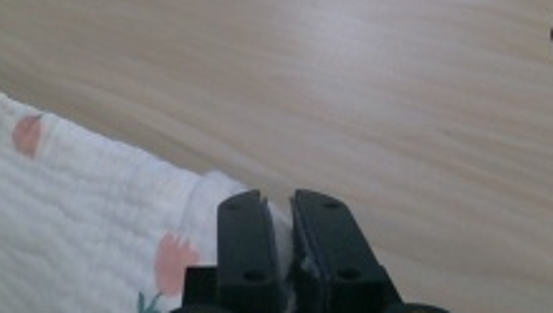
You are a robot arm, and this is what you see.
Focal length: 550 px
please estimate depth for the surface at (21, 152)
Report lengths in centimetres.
Approximately 18.3 centimetres.
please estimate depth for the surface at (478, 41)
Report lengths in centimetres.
Approximately 29.5 centimetres.
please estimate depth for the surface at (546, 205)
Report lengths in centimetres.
Approximately 22.1 centimetres.
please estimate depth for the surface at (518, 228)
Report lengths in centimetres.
Approximately 21.6 centimetres.
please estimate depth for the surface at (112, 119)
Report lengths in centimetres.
Approximately 31.1 centimetres.
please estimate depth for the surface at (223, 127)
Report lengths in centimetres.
Approximately 28.8 centimetres.
